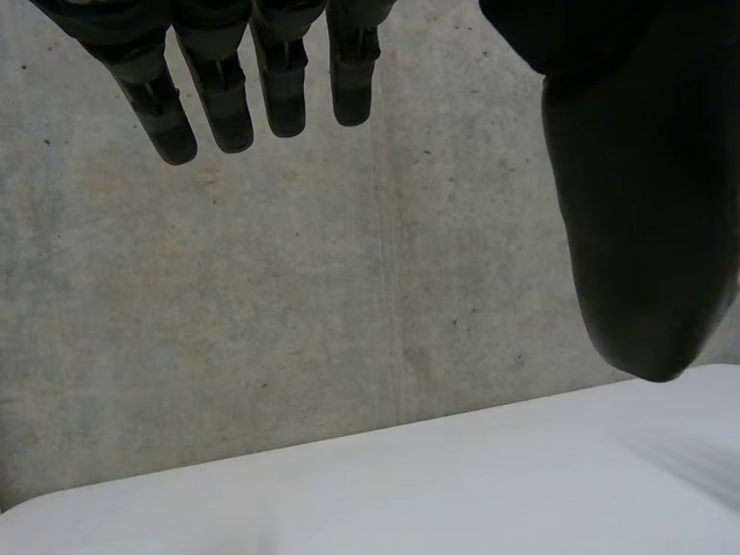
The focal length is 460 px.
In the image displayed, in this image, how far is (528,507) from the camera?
1.649 ft

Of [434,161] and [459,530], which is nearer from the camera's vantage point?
[459,530]

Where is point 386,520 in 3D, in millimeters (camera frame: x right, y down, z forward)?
(17, 263, 494)

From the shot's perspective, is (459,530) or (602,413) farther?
(602,413)

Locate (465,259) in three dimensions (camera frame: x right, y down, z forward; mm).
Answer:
(152, -35, 734)

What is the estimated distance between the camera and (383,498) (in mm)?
534

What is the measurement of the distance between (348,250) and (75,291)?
1.243 ft

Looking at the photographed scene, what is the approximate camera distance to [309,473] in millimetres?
604

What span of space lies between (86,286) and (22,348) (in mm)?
115

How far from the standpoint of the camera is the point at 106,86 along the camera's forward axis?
59.5 centimetres

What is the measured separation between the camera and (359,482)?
571 millimetres

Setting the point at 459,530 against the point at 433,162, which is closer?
the point at 459,530

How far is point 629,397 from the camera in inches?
29.82

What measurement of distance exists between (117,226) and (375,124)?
39.3cm

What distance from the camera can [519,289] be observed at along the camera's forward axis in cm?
76.1

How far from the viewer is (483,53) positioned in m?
0.712

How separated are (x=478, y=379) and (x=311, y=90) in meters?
0.525

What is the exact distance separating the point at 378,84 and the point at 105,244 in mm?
450

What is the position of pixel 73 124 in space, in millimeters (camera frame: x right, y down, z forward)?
(-391, -207, 591)

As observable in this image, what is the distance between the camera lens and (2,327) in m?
0.593

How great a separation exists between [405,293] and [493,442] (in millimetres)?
253
